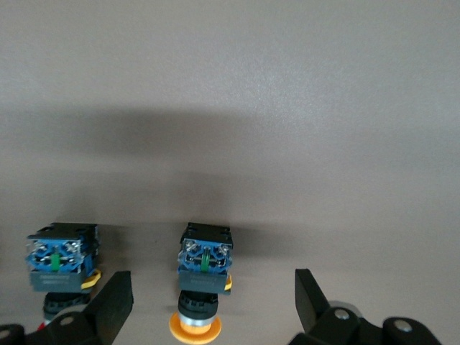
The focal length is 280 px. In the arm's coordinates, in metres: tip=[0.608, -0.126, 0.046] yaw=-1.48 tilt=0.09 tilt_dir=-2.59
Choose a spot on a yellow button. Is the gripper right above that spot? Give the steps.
Yellow button: pixel (203, 273)
Spot straight below the gripper: (213, 252)
Offset right in the picture ≈ -0.007 m
Offset up in the picture ≈ -0.014 m
Picture right, in the arm's axes = (cos(yaw), sin(yaw)) = (cos(-1.48), sin(-1.48)) = (0.091, -0.996)
Picture up, in the arm's axes = (-sin(yaw), cos(yaw)) = (0.996, 0.091)
Move = offset right * picture right + offset up * picture up = -0.007 * (0.091, -0.996) + (-0.014) * (0.996, 0.091) = (-0.015, 0.006) m
Target = tip + move = (0.608, -0.126) + (-0.015, 0.006) = (0.593, -0.120) m
Length of the move = sqrt((-0.015)^2 + 0.006^2) = 0.016 m
Lined up (within 0.02 m)? 0.016 < 0.02, so yes
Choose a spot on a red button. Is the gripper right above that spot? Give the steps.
Red button: pixel (61, 263)
Spot straight below the gripper: (213, 252)
Offset right in the picture ≈ -0.103 m
Offset up in the picture ≈ -0.004 m
Picture right, in the arm's axes = (cos(yaw), sin(yaw)) = (cos(-1.48), sin(-1.48)) = (0.091, -0.996)
Picture up, in the arm's axes = (-sin(yaw), cos(yaw)) = (0.996, 0.091)
Move = offset right * picture right + offset up * picture up = -0.103 * (0.091, -0.996) + (-0.004) * (0.996, 0.091) = (-0.013, 0.102) m
Target = tip + move = (0.608, -0.126) + (-0.013, 0.102) = (0.595, -0.024) m
Length of the move = sqrt((-0.013)^2 + 0.102^2) = 0.103 m
Lined up (within 0.02 m)? 0.103 >= 0.02, so no
